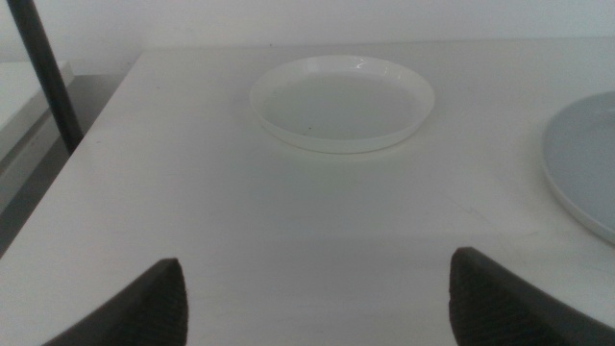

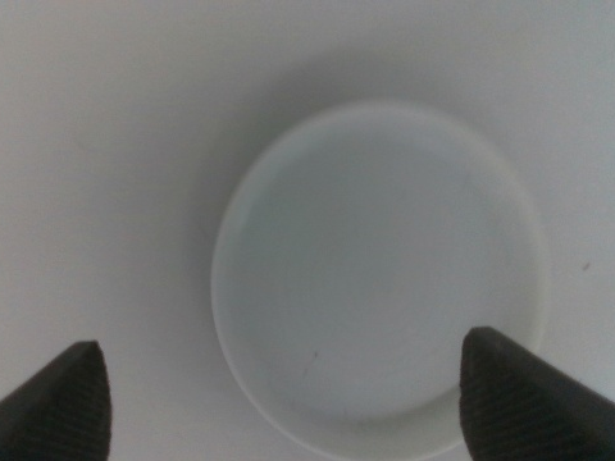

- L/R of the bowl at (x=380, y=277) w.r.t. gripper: Right.
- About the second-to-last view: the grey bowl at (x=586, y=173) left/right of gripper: Right.
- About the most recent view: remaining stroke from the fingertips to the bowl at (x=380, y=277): 0.199 metres.
